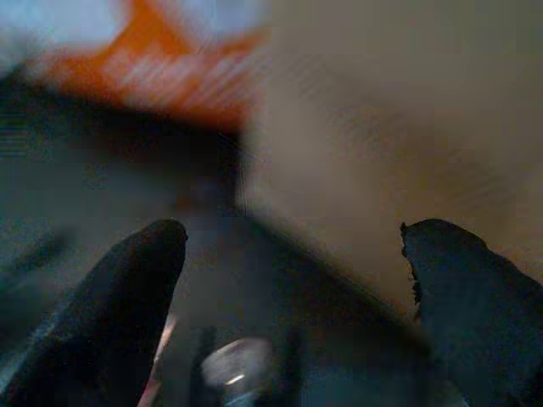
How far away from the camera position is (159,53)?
183mm

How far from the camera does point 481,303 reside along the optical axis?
6.9 cm

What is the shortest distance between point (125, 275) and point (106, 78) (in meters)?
0.18

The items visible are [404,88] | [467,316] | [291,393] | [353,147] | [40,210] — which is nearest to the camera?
[467,316]

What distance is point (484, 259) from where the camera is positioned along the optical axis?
7.6cm

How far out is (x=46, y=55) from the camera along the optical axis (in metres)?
0.21

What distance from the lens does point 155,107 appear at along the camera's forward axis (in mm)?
225

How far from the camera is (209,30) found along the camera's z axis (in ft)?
0.53

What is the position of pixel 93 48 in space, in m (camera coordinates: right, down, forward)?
(-0.101, -0.088, 0.194)

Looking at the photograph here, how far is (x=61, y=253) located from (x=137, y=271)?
7.09 inches

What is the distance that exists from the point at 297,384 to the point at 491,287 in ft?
0.50

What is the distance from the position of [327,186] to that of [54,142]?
210mm

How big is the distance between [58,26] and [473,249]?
0.23 meters

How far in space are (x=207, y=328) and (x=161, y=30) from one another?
0.538ft

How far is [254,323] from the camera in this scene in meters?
0.20

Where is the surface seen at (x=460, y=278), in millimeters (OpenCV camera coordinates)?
(42, 17, 76)

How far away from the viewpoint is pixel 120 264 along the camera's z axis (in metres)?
0.07

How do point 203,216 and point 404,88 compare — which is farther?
point 203,216

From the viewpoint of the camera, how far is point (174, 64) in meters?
0.19

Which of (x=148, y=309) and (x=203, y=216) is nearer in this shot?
(x=148, y=309)

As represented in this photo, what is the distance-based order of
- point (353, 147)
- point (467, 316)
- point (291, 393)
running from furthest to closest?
point (291, 393) → point (353, 147) → point (467, 316)

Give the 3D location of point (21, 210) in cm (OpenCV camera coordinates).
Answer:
(-16.9, 0.6, 23.0)
